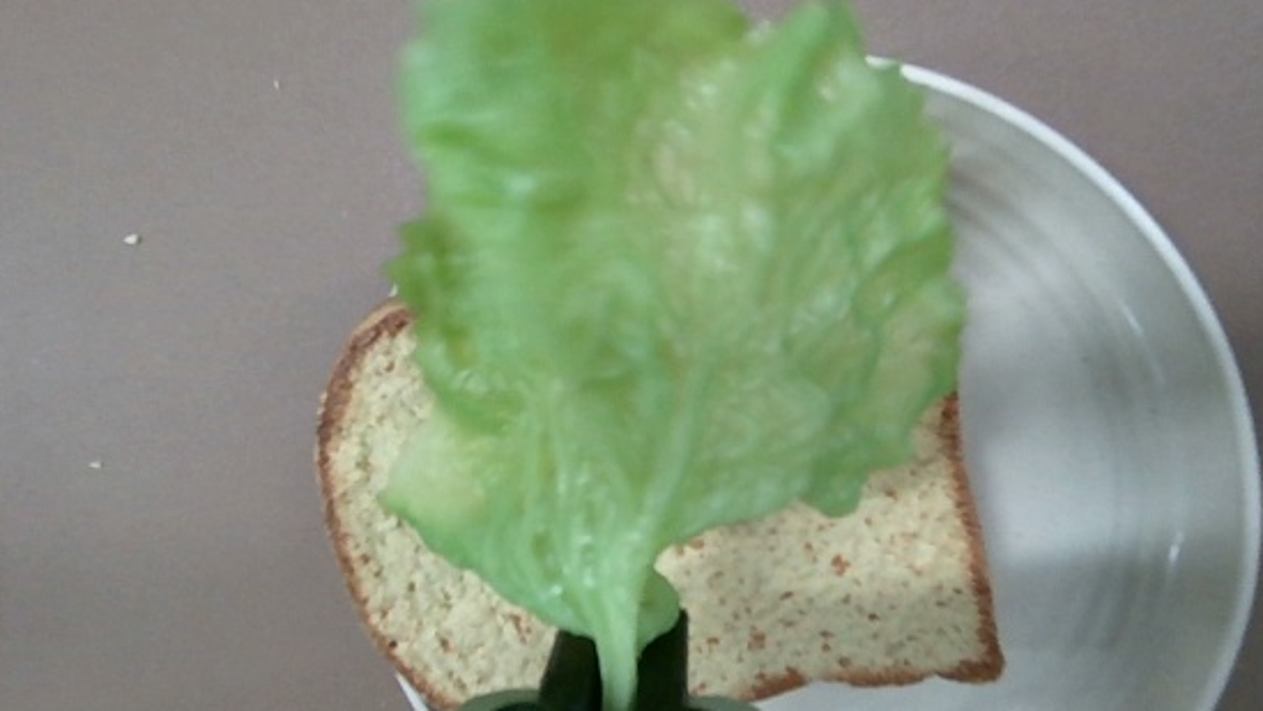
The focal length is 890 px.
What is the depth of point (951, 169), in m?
0.19
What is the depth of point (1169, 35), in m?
0.20
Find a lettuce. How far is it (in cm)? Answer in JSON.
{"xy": [670, 270], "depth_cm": 13.8}
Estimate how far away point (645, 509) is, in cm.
13.6
